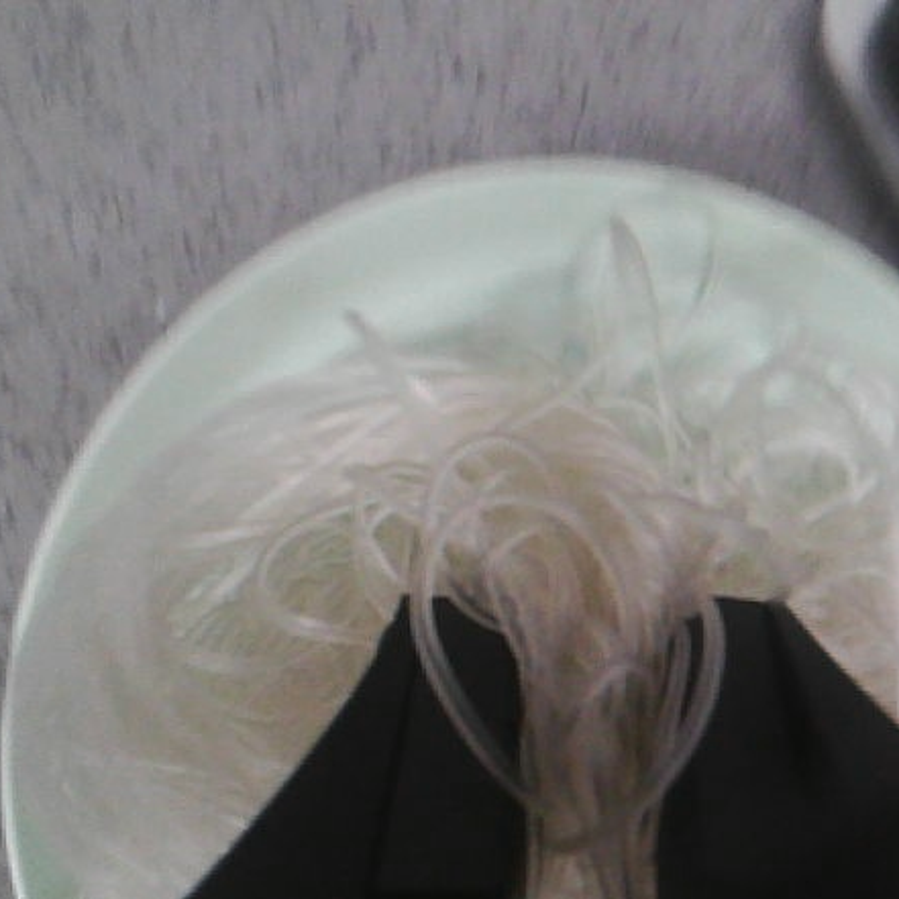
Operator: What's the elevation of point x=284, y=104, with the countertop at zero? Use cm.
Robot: 0.0 centimetres.
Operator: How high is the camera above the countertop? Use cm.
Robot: 19.6 centimetres.
